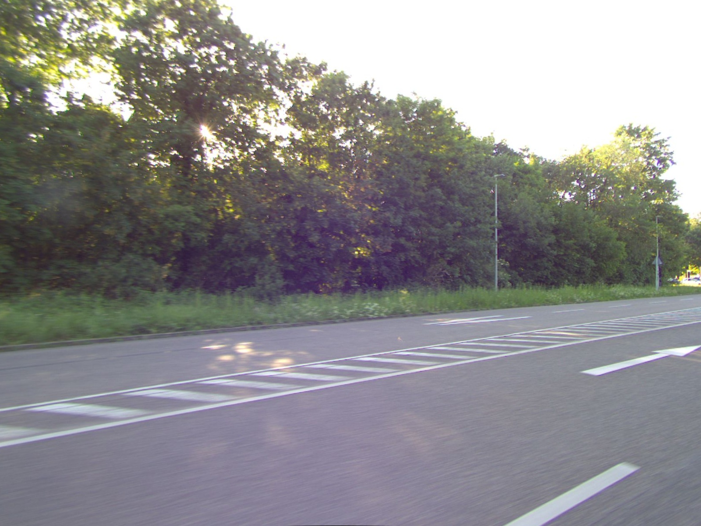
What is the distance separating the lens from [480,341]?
9.02 metres

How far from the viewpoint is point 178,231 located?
70.8ft

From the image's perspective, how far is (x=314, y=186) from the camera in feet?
69.6

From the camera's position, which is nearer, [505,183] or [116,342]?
[116,342]

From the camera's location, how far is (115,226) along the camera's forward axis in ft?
61.7

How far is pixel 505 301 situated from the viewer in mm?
23165

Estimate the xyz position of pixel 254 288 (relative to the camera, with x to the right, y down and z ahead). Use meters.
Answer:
(-4.47, 1.14, 19.95)

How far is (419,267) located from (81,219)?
1961cm

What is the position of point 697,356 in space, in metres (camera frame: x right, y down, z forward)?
(6.27, 1.62, 7.93)

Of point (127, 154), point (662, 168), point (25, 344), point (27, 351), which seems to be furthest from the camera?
point (662, 168)

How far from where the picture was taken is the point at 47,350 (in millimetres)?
8900

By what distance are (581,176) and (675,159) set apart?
14.9 m

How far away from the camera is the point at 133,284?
54.8 feet

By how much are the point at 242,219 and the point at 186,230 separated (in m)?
2.66

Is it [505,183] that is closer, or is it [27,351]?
[27,351]

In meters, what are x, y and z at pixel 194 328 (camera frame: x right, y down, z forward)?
(-4.50, 1.82, 12.31)

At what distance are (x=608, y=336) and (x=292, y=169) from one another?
577 inches

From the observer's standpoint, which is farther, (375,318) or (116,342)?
(375,318)

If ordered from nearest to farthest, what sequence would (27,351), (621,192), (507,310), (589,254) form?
(27,351)
(507,310)
(589,254)
(621,192)

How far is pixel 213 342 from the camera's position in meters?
9.35

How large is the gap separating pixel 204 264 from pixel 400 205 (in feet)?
37.3

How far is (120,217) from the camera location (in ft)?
57.2

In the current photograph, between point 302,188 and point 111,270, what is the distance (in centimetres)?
901
